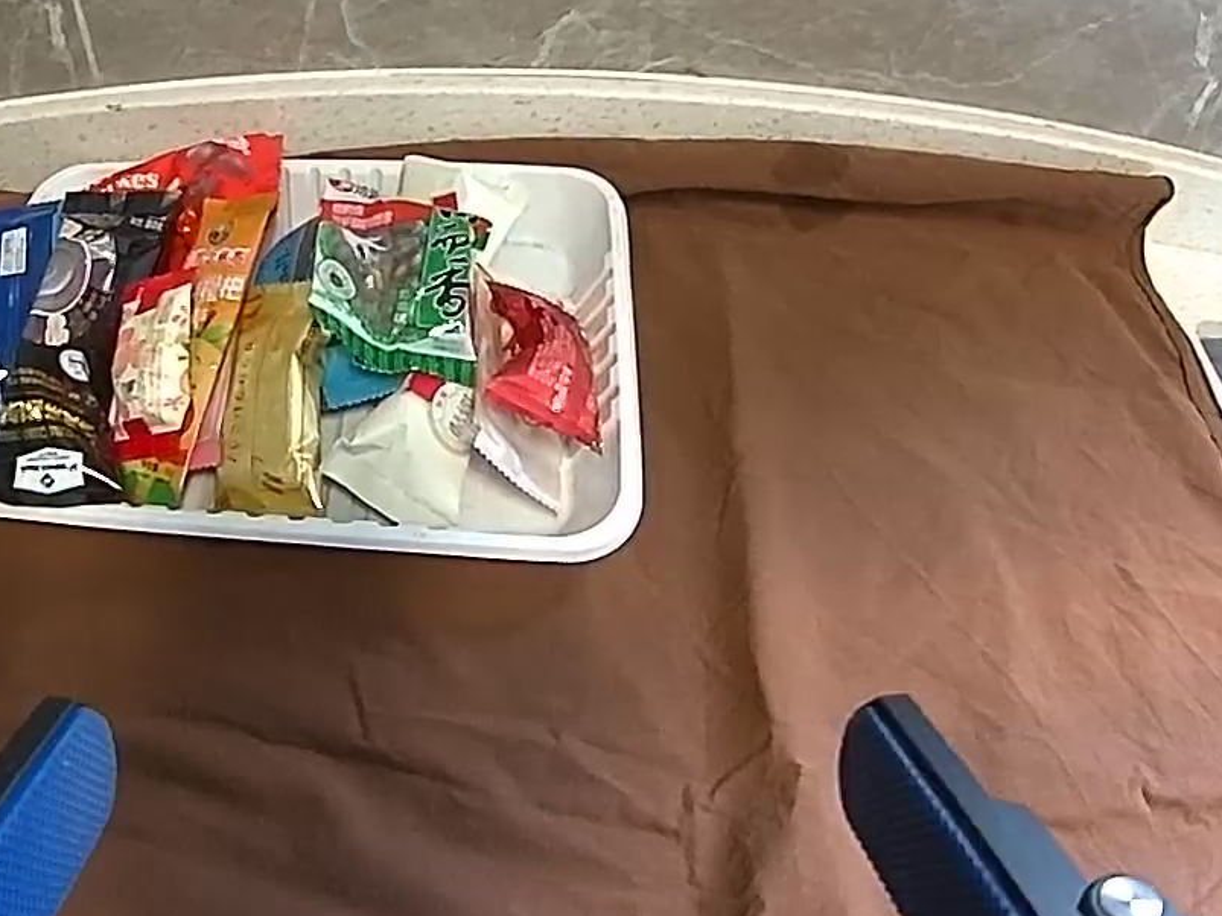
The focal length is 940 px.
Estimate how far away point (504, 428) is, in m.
0.316
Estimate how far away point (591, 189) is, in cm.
40.0
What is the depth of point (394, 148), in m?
0.423
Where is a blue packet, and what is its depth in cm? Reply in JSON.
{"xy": [9, 242], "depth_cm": 35.1}
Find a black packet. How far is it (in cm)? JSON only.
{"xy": [52, 455], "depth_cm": 30.2}
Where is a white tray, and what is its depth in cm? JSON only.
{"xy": [575, 222], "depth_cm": 40.4}
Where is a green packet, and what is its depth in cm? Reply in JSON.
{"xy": [390, 277], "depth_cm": 33.3}
